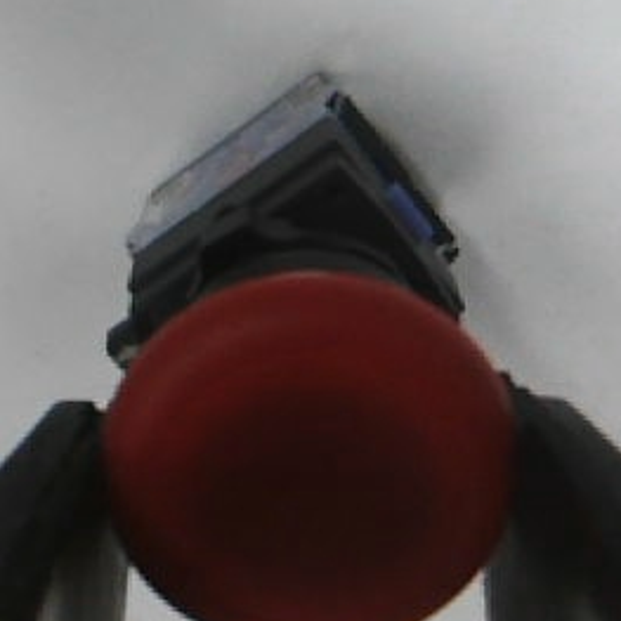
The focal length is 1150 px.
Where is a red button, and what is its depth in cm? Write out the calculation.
Position in the image: (308, 435)
Endpoints: (107, 460), (511, 460)
Span in the image = 511 - 107 = 404 px
Real span ≈ 3.8 cm
Depth = focal length * real span / span in the image = 1150 * 3.8 / 404 = 10.8 cm
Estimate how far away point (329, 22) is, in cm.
16.9
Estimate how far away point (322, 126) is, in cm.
14.7
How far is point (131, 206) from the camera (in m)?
0.18
